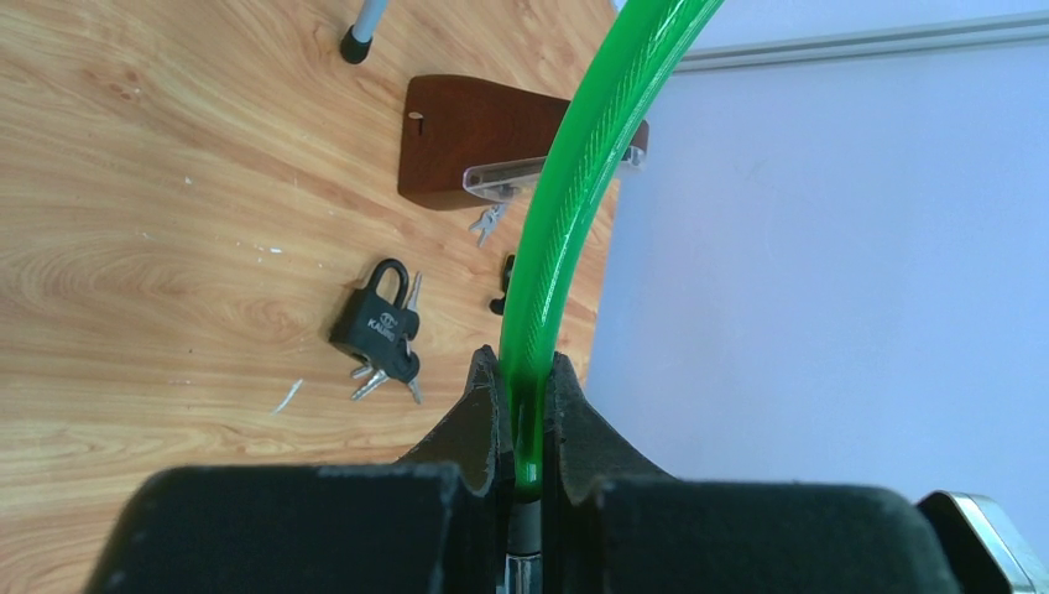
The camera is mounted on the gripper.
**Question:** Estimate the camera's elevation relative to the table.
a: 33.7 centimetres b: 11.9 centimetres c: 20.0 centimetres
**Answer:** a

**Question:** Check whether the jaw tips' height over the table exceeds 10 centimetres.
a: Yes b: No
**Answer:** a

